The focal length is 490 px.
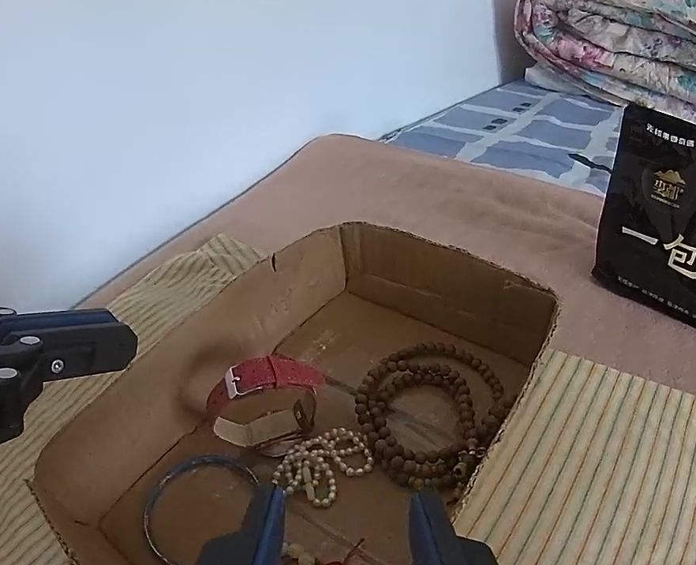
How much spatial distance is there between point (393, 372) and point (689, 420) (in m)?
0.198

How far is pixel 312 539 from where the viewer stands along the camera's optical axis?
211 millimetres

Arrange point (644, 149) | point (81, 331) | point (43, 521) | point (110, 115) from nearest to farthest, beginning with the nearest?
point (81, 331), point (43, 521), point (644, 149), point (110, 115)

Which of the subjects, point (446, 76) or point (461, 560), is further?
point (446, 76)

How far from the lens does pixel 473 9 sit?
0.877 meters

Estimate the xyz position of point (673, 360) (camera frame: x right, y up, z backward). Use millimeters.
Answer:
(237, -46, -292)

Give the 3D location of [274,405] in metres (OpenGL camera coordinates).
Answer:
(-0.042, -0.069, -0.264)

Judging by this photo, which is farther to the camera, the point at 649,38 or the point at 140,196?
the point at 649,38

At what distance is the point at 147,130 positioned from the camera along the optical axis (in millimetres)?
448

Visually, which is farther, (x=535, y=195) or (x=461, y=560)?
(x=535, y=195)

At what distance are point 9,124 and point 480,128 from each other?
676 millimetres

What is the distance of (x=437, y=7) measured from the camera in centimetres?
78.0

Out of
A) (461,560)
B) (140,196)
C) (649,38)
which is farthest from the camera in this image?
(649,38)

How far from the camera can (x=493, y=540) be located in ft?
0.677

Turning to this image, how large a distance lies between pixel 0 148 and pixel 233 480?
13.42 inches

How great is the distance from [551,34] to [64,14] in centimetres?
95.4

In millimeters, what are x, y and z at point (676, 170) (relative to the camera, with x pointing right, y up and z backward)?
(245, 96, -300)

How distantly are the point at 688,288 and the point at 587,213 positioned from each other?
17.0 cm

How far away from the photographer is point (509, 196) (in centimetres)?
49.9

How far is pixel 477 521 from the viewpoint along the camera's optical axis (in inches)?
8.52

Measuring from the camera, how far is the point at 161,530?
8.58 inches

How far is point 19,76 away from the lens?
12.64 inches

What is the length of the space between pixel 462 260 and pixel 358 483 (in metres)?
0.147
